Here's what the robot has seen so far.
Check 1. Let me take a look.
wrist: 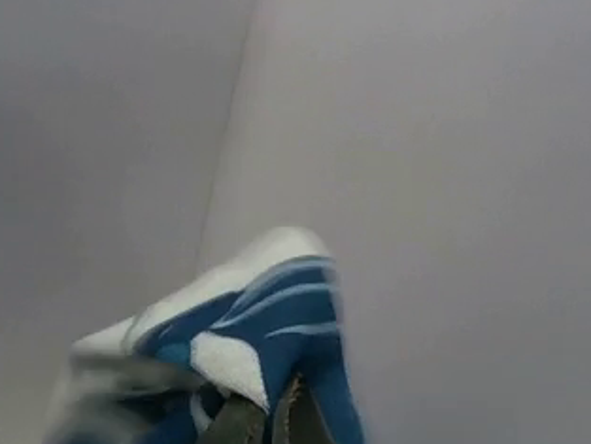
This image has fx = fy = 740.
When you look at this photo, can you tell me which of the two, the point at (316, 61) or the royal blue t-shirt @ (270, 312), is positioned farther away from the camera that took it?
the point at (316, 61)
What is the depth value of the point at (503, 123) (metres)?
0.264 m
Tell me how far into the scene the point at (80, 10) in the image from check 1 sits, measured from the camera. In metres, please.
0.277 m
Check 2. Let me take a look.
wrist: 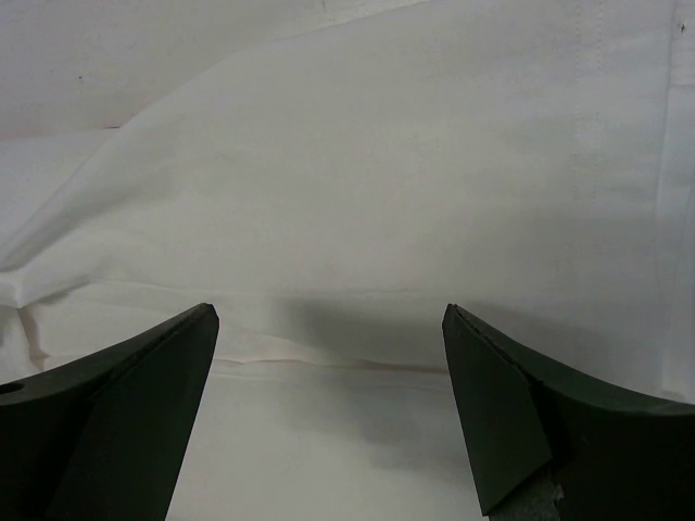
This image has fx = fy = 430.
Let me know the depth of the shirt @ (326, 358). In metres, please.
0.210 m
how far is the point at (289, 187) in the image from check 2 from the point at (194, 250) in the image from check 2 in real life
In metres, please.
0.066 m
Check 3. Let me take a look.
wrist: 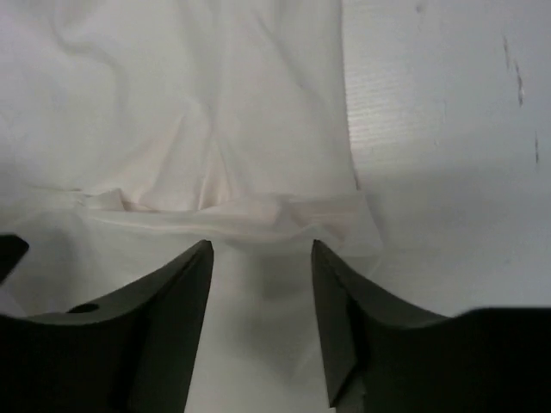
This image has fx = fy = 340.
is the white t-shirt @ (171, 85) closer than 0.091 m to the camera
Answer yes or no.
no
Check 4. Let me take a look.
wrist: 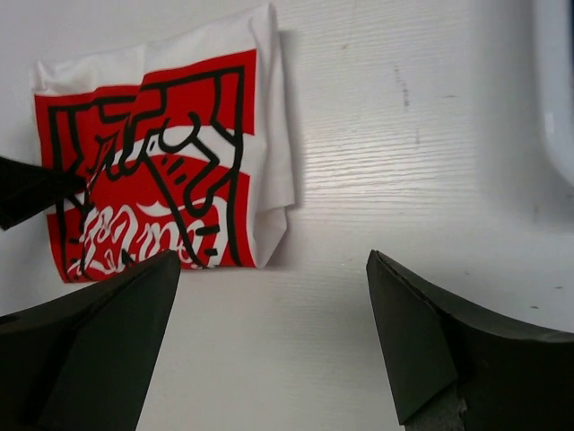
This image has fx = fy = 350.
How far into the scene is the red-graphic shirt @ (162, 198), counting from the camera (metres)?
0.289 m
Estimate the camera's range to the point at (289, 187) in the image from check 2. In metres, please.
0.198 m
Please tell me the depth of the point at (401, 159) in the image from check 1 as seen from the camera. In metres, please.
0.303 m
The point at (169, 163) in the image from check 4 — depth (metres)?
0.288 m
